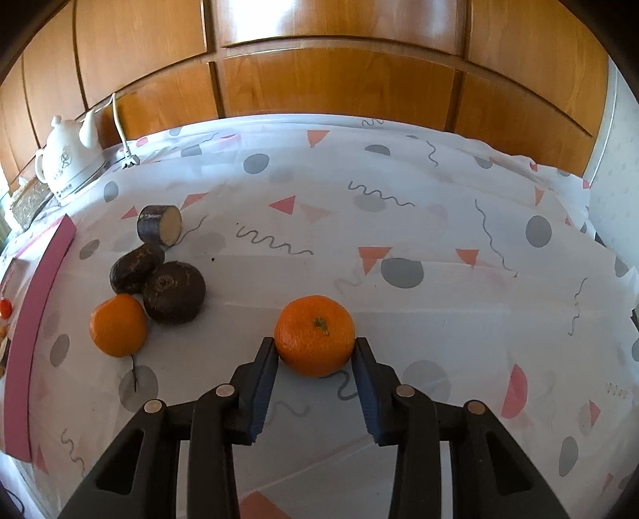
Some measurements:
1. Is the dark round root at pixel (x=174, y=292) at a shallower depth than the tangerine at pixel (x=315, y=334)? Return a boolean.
false
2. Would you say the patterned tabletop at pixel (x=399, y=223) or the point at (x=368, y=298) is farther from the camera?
the patterned tabletop at pixel (x=399, y=223)
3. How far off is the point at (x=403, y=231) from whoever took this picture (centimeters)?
approx. 19.0 cm
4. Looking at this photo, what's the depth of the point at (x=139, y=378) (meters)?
approx. 0.111 m
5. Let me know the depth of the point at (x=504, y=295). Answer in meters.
approx. 0.146 m
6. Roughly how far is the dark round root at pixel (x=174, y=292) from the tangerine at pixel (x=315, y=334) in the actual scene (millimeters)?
approx. 88 mm
